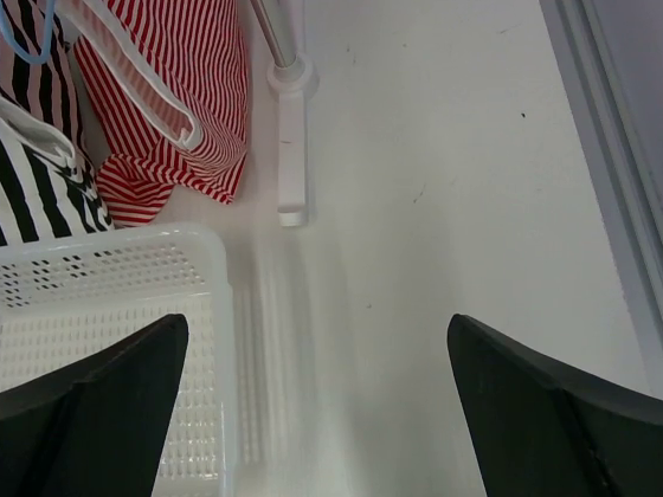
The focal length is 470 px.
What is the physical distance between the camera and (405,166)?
1.653 feet

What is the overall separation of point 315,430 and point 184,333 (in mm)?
319

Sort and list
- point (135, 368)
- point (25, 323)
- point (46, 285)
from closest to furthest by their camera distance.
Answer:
point (135, 368)
point (46, 285)
point (25, 323)

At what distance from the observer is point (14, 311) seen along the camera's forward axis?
0.496 m

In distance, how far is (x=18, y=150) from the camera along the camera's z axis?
22.36 inches

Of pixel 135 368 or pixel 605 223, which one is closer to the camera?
pixel 135 368

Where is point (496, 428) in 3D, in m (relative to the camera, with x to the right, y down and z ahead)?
(0.040, 0.043, 0.110)

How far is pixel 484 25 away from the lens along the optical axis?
0.547 m

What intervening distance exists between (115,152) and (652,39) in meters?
0.601

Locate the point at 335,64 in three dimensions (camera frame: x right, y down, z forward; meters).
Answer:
(0.005, -0.217, 0.553)

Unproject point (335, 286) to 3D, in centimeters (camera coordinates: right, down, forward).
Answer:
(0.4, 3.9, 47.2)

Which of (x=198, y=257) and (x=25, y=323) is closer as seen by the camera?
(x=198, y=257)

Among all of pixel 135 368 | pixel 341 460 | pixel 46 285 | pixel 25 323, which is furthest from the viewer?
pixel 25 323

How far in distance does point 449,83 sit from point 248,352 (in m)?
0.368

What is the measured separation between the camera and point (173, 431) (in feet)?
1.471

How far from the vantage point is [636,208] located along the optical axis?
47.6 centimetres

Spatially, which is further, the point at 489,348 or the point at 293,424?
the point at 293,424

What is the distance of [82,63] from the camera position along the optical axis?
0.563 metres

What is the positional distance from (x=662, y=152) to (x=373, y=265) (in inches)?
12.68

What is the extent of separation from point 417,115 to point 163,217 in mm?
305

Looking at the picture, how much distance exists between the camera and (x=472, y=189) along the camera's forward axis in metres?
0.488

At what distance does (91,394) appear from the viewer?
0.087 m

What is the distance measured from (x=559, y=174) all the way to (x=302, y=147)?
26.9 centimetres
